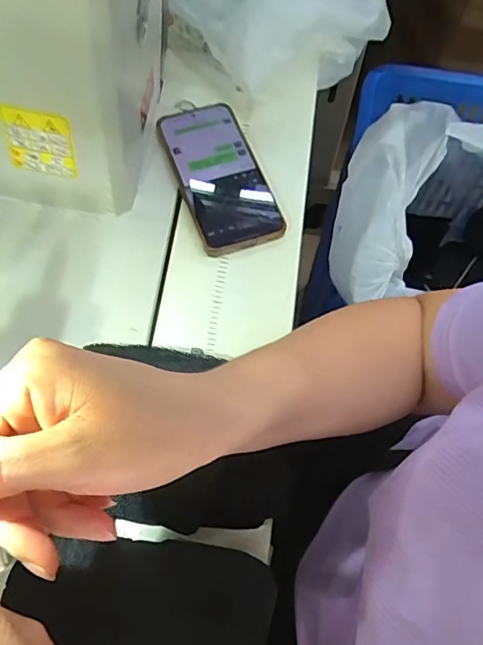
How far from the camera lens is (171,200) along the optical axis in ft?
1.514

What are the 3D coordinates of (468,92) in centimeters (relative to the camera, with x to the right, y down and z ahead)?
(32.9, -32.9, 79.3)

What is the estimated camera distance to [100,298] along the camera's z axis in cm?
41.6

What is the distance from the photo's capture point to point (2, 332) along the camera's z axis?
1.254 feet

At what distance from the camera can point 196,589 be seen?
29.7 centimetres

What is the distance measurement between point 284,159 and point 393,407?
0.272 meters

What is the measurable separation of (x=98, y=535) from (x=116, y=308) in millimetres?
246

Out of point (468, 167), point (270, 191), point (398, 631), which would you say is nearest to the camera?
point (398, 631)

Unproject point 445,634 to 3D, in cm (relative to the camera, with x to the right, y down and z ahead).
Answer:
(8.4, 12.9, 19.6)

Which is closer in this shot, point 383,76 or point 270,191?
point 270,191

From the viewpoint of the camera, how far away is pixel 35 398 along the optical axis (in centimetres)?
17.7

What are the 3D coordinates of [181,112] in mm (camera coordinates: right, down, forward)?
(-60, -200, 508)

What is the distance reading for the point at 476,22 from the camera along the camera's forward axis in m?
0.970

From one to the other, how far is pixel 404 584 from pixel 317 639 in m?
0.215

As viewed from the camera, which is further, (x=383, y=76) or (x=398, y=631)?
(x=383, y=76)

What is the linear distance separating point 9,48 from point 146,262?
7.02 inches

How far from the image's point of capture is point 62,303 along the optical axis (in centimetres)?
40.5

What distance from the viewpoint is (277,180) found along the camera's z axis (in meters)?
0.483

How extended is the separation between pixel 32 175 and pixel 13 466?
0.311 meters

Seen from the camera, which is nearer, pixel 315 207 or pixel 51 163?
pixel 51 163

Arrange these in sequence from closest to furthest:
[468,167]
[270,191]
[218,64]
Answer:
[270,191] < [218,64] < [468,167]

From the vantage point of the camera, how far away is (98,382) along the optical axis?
18.3 cm

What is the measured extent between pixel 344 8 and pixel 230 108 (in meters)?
0.137
